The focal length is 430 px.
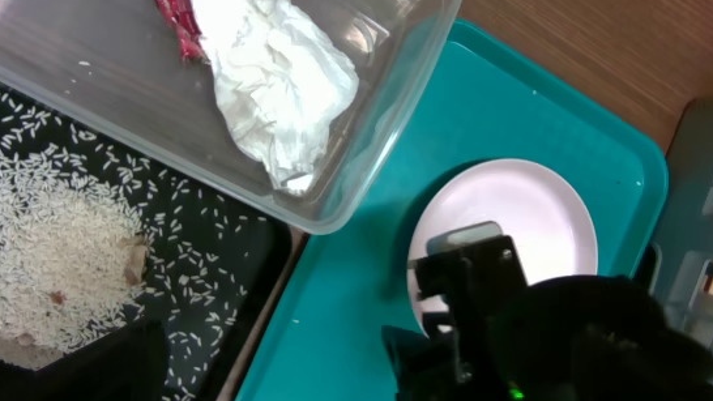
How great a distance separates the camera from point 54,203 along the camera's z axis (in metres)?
0.308

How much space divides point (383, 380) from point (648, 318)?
27.1 cm

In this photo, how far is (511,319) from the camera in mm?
160

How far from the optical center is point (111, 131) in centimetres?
23.2

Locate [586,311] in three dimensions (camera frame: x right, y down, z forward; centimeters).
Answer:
(8.3, 4.0, 14.9)

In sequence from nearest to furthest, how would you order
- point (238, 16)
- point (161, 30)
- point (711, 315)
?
point (238, 16) < point (161, 30) < point (711, 315)

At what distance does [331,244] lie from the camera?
0.353 metres

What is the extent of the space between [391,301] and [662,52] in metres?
0.375

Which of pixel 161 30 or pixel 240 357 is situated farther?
pixel 240 357

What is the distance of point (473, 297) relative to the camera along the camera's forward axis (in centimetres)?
21.9

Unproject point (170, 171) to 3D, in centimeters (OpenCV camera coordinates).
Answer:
(-14.0, -2.2, 32.4)

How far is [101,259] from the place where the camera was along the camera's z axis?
12.42 inches

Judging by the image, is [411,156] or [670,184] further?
[670,184]

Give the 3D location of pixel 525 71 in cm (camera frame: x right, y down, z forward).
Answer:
(15.2, -11.6, 37.1)

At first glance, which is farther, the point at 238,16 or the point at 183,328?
the point at 183,328

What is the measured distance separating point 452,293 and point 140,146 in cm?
18.8

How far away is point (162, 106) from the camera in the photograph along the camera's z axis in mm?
317

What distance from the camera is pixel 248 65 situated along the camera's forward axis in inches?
11.51

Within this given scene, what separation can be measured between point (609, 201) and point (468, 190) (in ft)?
0.525

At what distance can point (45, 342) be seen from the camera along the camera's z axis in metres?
0.313

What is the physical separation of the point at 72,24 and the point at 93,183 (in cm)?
11.3

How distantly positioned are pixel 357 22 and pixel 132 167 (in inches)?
8.15

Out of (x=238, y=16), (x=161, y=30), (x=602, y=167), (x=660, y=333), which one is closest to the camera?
(x=660, y=333)
